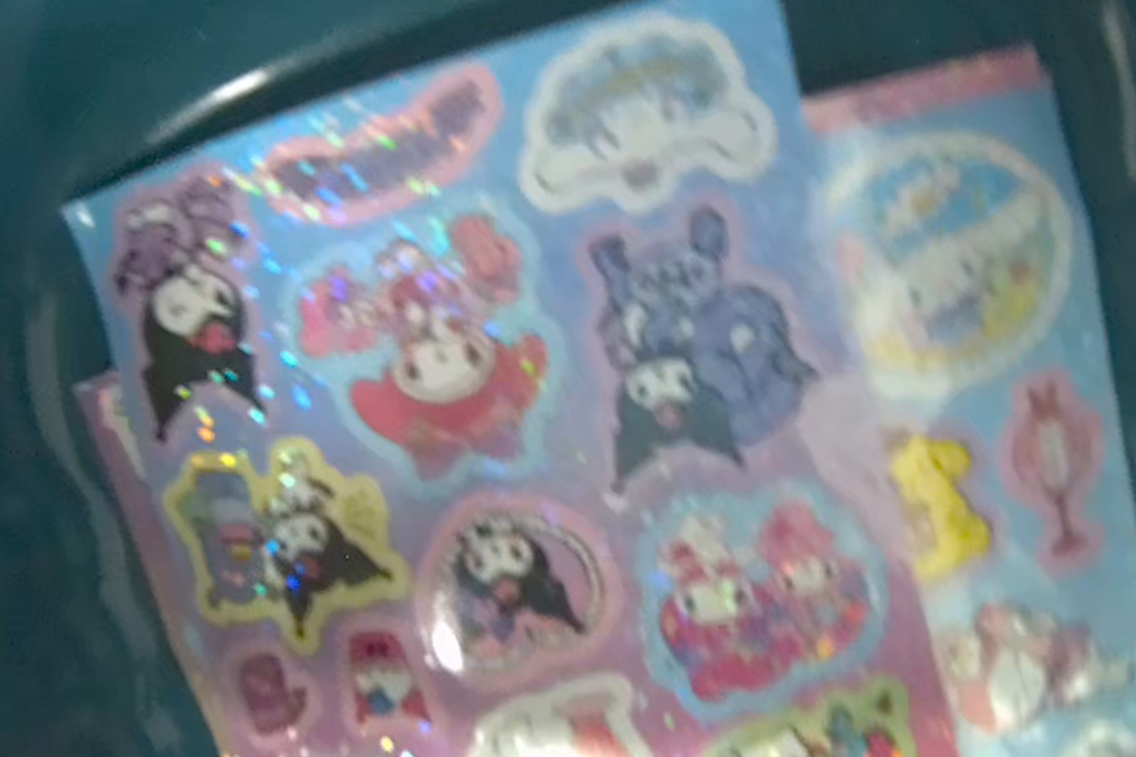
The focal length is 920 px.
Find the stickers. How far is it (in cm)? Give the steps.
Pixel: (519, 413)
Opposite edges: (193, 698), (1133, 500)
Span in pixels = √((1133 − 193)² + (698 − 500)²) = 961 px
True span ≈ 11.4 cm
Depth = focal length × true span / span in pixels = 920 × 11.4 / 961 = 10.9 cm
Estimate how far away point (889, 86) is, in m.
0.101
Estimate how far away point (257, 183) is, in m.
0.104
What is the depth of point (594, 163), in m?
0.102
